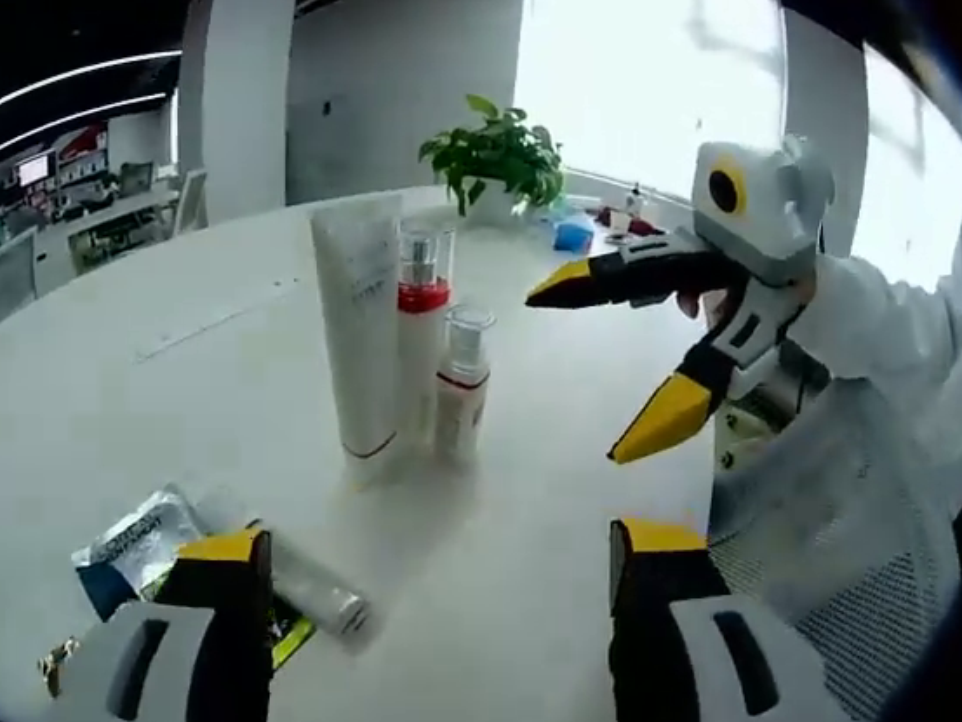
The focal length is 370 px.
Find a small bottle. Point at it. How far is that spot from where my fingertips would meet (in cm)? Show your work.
Where the fingertips would meet: pixel (433, 502), depth: about 12.4 cm
Small bottle: pixel (465, 371), depth: about 22.0 cm
Forward = object depth - fingertip depth = 22.0 - 12.4 = 9.6 cm
Right of the fingertips: about 1.7 cm
Down from the fingertips: about -4.4 cm
Total distance = sqrt(forward^2 + right^2 + down^2) = sqrt(9.6^2 + 1.7^2 + (-4.4)^2) = 10.7 cm
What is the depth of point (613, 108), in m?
1.731
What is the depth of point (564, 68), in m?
1.743
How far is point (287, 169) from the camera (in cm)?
324.4
